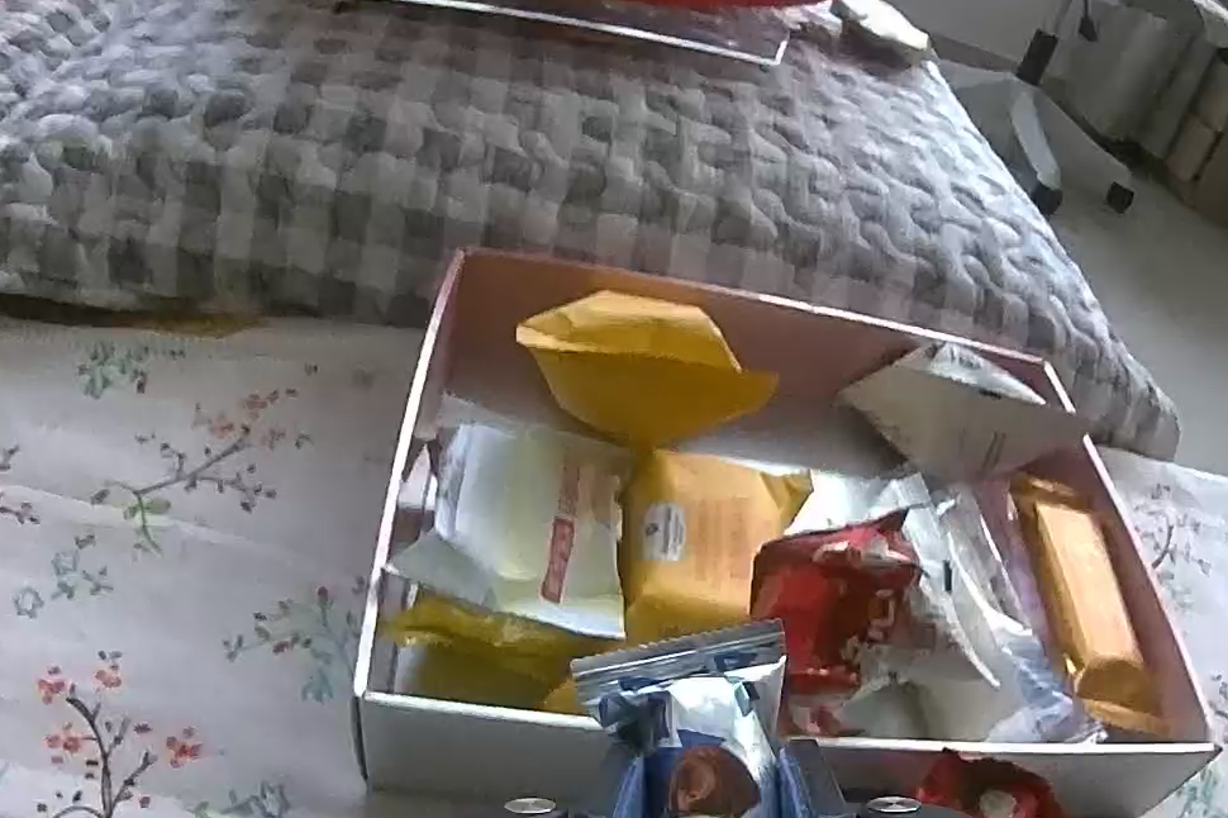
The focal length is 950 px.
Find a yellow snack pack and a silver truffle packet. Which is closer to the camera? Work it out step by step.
Yellow snack pack: at (645, 369), depth ~ 26.4 cm
Silver truffle packet: at (694, 705), depth ~ 13.5 cm
Compare the depths: 13.5 < 26.4
Closer to the camera: silver truffle packet
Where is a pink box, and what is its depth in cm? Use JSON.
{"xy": [427, 746], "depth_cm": 21.6}
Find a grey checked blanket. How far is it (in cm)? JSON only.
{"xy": [258, 146], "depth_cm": 30.9}
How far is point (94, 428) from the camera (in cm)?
27.2
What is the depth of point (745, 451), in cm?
35.9
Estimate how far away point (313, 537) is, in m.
0.276
